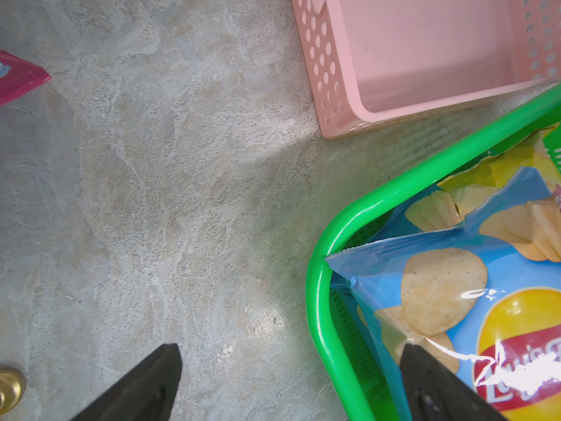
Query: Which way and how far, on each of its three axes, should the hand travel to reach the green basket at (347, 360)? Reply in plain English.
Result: 3.8 centimeters right, 7.0 centimeters down and 4.2 centimeters forward in the gripper frame.
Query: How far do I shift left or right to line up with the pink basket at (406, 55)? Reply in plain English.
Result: About 13.1 centimeters right, I think.
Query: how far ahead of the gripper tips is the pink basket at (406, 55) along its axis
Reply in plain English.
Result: It's 26.0 centimeters.
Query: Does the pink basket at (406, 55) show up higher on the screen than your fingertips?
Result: Yes.
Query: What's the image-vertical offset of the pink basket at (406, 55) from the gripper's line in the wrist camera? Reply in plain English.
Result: A correction of 11.6 centimeters up.
